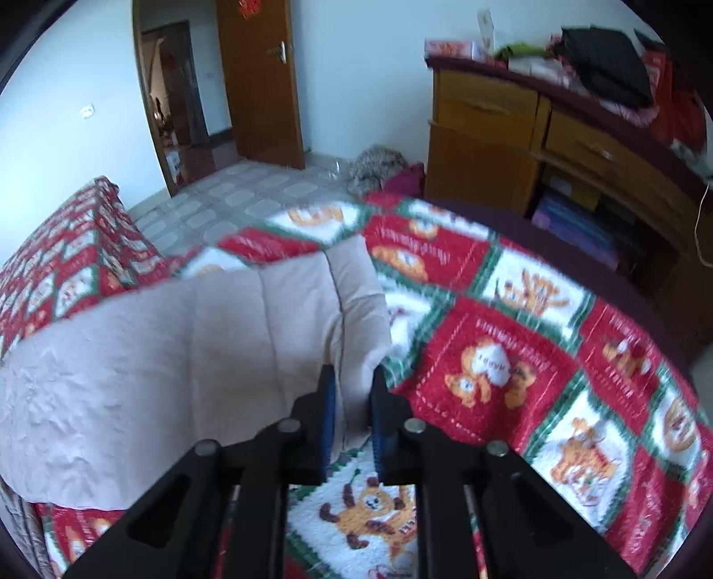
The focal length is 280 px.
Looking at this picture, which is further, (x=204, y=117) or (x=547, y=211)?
(x=204, y=117)

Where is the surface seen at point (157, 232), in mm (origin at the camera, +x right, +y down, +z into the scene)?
(-1184, -435, 1354)

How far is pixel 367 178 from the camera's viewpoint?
1212mm

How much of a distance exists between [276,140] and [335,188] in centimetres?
72.0

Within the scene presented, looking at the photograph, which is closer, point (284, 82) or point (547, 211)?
point (547, 211)

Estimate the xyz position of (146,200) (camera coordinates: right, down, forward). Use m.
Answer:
(-1.494, -0.750, 1.503)

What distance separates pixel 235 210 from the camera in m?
1.435

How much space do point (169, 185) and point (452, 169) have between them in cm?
195.6

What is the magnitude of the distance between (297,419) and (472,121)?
81.4 cm

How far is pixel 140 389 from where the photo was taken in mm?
111

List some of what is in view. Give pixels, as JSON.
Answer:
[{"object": "jacket", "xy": [201, 356]}]

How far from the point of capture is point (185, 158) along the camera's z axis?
2.290 meters

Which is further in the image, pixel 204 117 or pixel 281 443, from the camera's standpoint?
pixel 204 117

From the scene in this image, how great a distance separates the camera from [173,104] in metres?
2.052

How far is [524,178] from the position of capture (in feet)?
1.945

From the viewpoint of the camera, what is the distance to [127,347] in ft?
0.421

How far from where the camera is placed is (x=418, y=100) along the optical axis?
979 mm

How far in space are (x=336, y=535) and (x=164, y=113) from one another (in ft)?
12.199
